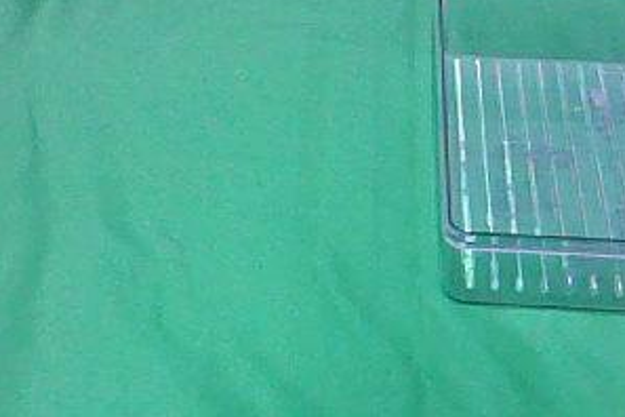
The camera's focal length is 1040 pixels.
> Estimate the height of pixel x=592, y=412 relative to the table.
0.0 centimetres.
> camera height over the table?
36.0 centimetres.
